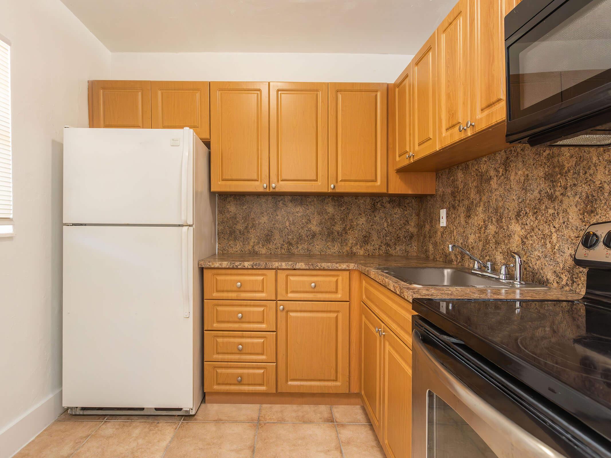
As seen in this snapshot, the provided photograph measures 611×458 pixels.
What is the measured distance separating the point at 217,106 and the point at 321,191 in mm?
925

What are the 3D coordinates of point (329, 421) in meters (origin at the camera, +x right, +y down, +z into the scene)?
(0.14, 1.11, 2.01)

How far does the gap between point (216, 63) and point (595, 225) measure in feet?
8.54

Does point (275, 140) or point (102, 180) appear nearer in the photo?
point (102, 180)

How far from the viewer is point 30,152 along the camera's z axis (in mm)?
1841

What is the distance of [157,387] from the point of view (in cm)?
199

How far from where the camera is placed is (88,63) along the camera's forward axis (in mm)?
2385

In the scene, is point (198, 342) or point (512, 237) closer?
point (512, 237)

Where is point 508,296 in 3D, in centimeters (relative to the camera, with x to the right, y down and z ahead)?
(68, 23, 118)

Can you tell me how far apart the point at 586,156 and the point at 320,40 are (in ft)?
6.30

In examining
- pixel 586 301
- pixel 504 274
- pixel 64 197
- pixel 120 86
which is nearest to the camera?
pixel 586 301

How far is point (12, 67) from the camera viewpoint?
1717 mm

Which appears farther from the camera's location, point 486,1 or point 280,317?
point 280,317

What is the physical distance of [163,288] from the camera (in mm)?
1993

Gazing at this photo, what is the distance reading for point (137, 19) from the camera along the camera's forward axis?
7.39 ft

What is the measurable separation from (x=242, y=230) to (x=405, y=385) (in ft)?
5.79

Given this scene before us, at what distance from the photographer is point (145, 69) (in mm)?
2696

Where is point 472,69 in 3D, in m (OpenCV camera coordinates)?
(0.65, -0.62, 1.36)

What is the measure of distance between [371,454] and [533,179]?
1.47m

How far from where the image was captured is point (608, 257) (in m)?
0.99

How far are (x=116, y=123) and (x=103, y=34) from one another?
0.65m

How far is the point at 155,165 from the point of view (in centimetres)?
198

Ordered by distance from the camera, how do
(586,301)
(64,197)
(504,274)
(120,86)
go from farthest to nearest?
1. (120,86)
2. (64,197)
3. (504,274)
4. (586,301)
